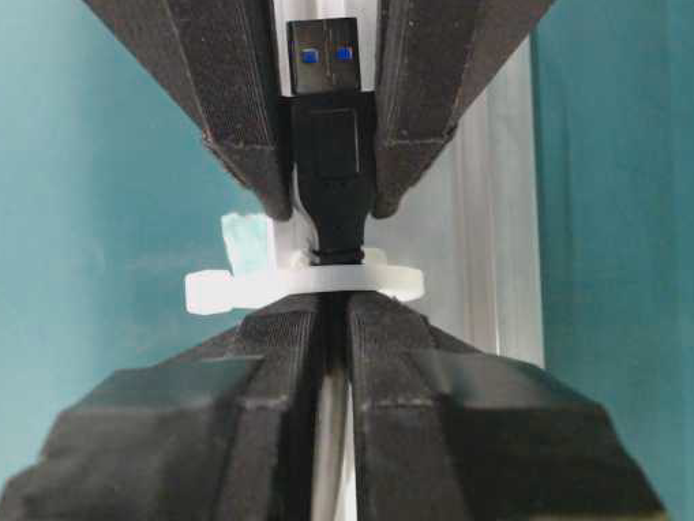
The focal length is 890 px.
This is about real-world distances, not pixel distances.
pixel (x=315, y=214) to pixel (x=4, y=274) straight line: 0.10 meters
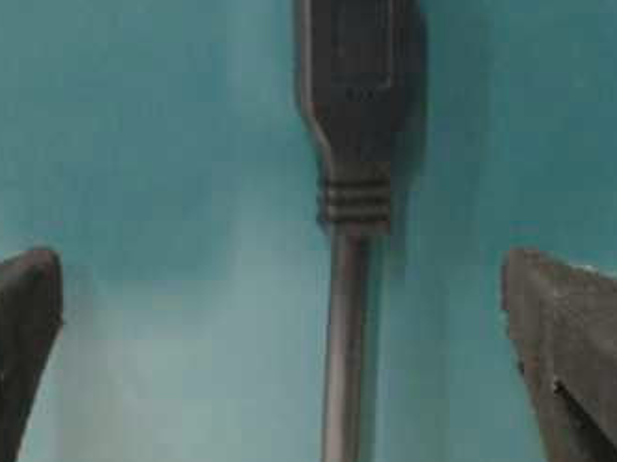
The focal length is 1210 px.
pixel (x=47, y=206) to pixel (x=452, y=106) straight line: 0.06 meters
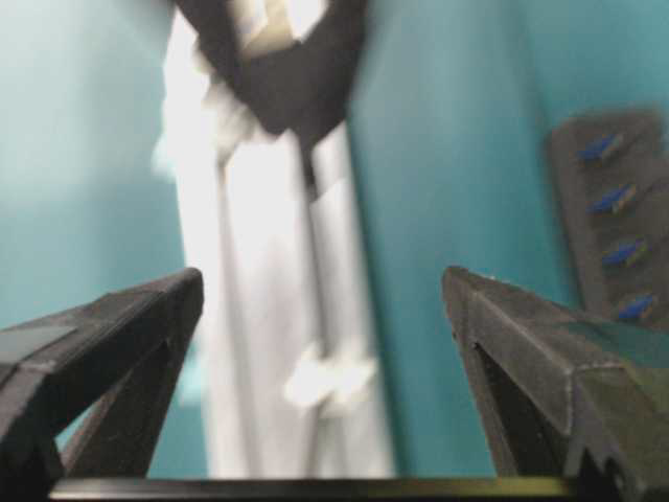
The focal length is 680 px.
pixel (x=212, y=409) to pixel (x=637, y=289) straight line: 0.17 meters
